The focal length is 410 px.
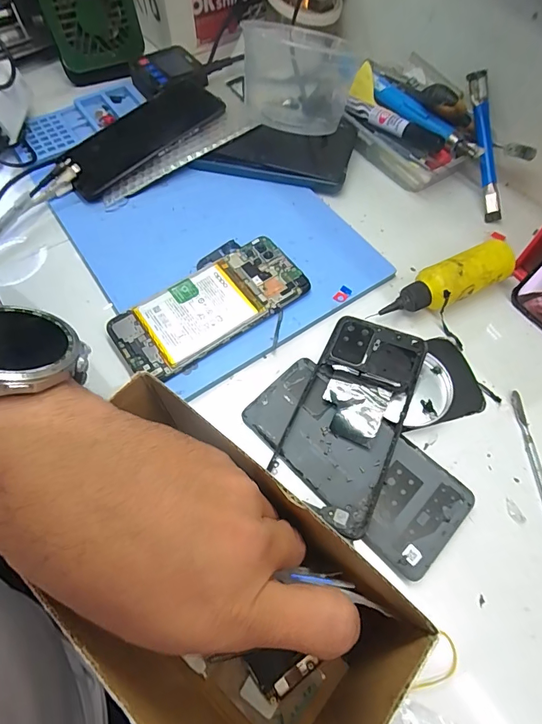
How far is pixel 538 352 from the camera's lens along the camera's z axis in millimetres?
328

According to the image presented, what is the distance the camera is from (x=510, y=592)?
250 millimetres

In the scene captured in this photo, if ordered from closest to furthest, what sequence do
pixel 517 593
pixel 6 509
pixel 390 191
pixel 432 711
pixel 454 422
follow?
pixel 6 509
pixel 432 711
pixel 517 593
pixel 454 422
pixel 390 191

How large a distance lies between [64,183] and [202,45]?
0.306 m

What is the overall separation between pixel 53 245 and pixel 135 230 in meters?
0.074

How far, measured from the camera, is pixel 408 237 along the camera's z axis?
1.294 ft

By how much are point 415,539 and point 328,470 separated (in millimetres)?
69

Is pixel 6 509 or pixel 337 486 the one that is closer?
pixel 6 509

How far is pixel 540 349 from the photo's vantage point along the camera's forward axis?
0.330 metres

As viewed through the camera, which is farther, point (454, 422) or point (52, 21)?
point (52, 21)

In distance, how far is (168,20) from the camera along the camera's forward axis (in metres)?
0.486

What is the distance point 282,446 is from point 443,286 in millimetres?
180

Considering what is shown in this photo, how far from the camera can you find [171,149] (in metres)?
0.391

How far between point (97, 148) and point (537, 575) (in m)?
0.509

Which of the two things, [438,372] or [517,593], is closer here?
[517,593]

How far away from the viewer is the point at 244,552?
0.479 feet

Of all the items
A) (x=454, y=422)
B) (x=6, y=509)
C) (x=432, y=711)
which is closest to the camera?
(x=6, y=509)

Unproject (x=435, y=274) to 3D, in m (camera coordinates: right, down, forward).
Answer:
(0.132, -0.070, 0.325)

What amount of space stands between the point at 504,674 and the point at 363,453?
0.468 ft

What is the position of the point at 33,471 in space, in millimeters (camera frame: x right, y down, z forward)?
(-82, 38, 141)

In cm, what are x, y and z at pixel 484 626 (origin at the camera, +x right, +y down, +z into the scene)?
(12.7, 15.7, 24.1)

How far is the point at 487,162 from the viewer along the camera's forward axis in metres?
0.391

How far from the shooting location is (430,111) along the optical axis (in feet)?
1.315
